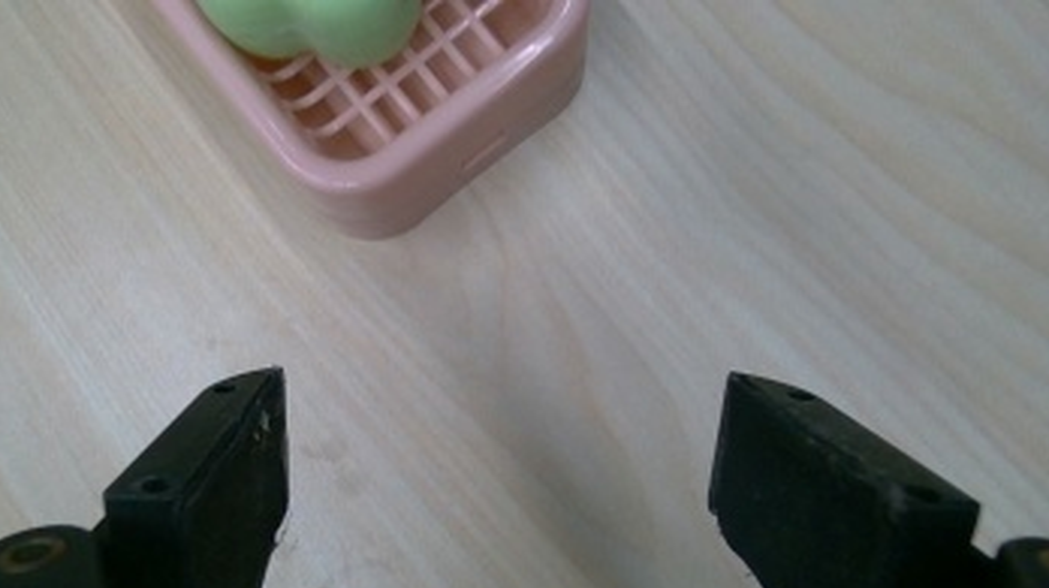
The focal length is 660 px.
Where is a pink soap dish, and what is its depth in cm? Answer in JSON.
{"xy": [486, 79], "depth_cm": 14.5}
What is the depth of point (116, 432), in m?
0.182
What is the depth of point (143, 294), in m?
0.184
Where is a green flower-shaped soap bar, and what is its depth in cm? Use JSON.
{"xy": [354, 31], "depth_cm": 14.0}
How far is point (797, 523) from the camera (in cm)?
7.9
